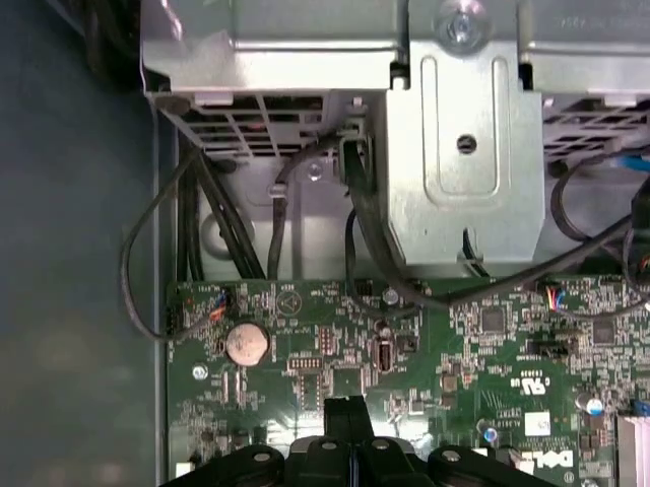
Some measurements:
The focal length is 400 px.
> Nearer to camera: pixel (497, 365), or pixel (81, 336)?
Pixel (81, 336), I think.
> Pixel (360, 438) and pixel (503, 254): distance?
It comes to 6.9 cm.
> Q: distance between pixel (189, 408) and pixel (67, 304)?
Around 9.7 cm.
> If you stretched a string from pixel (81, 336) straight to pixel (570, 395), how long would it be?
Estimated: 22.2 cm.
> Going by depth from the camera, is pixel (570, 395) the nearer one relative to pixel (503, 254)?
Nope.
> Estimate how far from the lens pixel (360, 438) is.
11.8 cm.
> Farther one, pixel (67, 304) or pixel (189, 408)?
Pixel (189, 408) is further.
